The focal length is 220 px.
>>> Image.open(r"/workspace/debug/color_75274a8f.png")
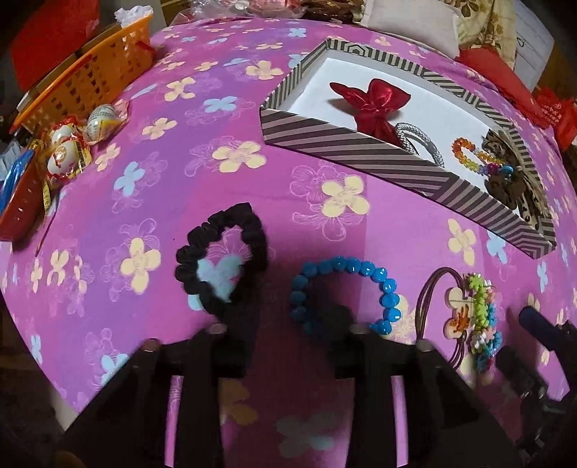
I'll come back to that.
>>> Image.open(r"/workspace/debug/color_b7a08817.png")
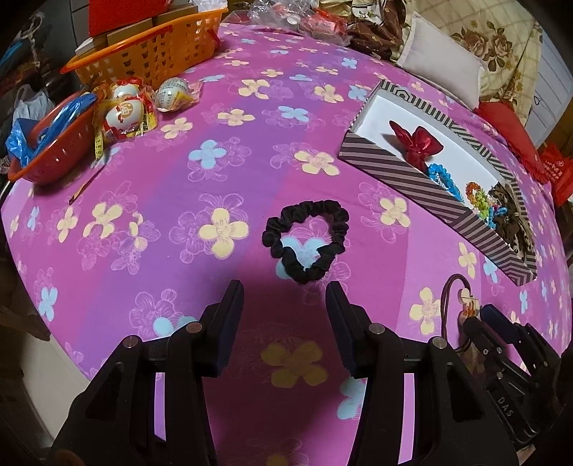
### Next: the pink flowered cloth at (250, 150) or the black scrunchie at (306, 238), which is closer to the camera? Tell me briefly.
The black scrunchie.

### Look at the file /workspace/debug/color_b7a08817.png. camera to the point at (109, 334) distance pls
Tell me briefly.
Close to 11.7 centimeters.

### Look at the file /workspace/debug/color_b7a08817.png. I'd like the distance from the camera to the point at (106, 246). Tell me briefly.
14.8 centimeters.

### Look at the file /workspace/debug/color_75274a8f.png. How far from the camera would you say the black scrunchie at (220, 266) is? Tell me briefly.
The depth is 13.6 centimeters.

